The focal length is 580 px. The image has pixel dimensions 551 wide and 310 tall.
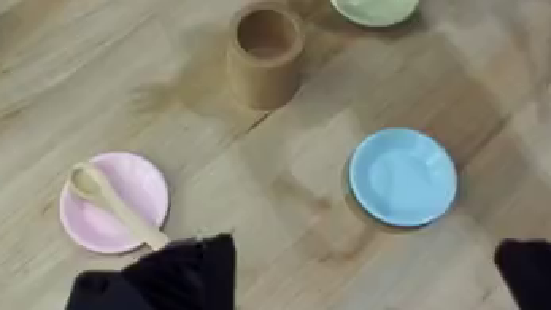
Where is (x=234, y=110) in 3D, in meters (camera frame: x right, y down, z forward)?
(-0.033, -0.035, 0.466)

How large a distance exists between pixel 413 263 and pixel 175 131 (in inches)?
8.12

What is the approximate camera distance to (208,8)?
51.0 cm

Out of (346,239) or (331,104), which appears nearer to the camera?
(346,239)

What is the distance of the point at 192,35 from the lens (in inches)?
19.55

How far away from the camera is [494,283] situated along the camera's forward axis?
0.41 meters

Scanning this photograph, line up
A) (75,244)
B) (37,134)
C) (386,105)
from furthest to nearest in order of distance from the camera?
(386,105)
(37,134)
(75,244)

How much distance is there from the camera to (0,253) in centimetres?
40.2

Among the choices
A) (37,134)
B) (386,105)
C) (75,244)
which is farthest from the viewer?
(386,105)

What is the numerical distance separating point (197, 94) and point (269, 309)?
18.3 cm

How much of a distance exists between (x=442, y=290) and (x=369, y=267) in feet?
0.17

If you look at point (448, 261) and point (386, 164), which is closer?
point (448, 261)

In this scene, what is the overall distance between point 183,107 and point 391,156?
6.60 inches

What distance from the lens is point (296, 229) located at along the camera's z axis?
0.42 meters

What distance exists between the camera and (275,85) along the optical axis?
1.447ft

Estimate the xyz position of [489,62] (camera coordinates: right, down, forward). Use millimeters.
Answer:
(176, -75, 500)

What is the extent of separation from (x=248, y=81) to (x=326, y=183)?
0.10 meters

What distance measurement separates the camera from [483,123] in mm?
474

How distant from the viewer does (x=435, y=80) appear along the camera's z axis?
490 mm

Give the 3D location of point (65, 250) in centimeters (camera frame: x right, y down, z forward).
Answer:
(-15.2, 6.9, 40.7)

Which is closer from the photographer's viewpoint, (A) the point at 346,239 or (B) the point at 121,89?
(A) the point at 346,239

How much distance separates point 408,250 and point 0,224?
0.986 feet

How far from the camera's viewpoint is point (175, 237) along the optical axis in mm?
416
